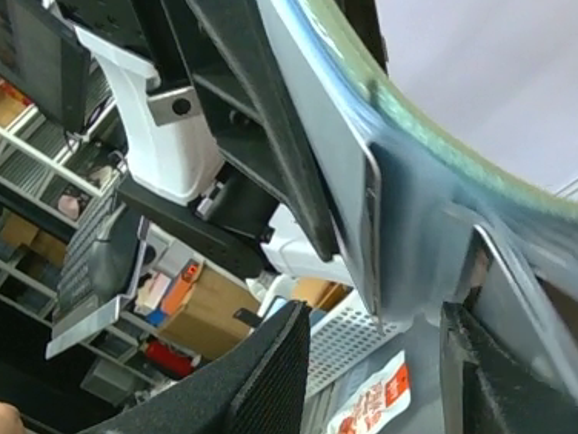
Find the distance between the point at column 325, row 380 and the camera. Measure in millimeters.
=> The point at column 325, row 380 sits about 941 millimeters away.
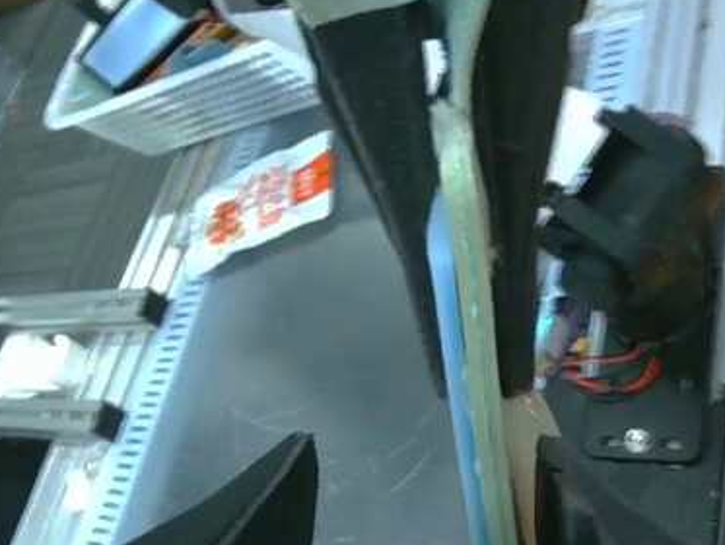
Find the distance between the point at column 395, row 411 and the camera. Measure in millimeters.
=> The point at column 395, row 411 sits about 571 millimeters away.
